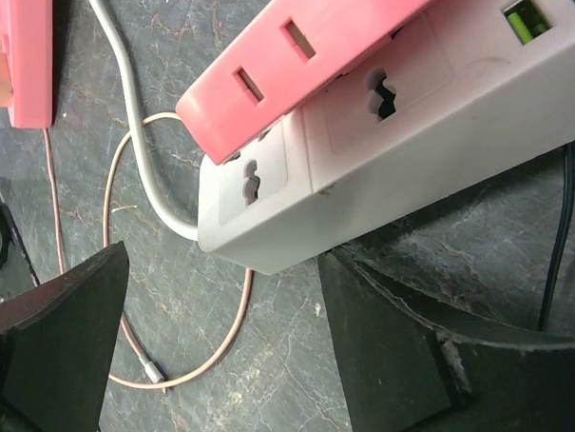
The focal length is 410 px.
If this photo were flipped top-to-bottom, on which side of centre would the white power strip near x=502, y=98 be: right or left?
Right
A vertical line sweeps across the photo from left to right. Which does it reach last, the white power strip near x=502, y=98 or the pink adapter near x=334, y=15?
The white power strip
